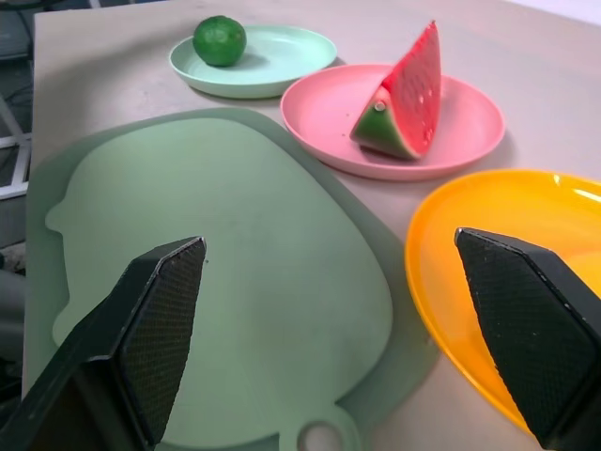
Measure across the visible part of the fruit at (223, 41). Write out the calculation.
True size ≈ 5.9 cm
Edges: (192, 41), (245, 41)
Size in the image = 245 − 192 = 53 px
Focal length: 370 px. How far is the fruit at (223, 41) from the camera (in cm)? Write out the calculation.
Depth = focal length × true size ÷ size in the image = 370 × 5.9 ÷ 53 = 41.2 cm
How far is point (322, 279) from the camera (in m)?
0.216
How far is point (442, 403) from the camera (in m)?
0.166
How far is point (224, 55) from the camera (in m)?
0.422
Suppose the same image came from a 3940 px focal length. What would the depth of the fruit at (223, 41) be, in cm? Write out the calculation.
Depth = focal length × true size ÷ size in the image = 3940 × 5.9 ÷ 53 = 438.6 cm
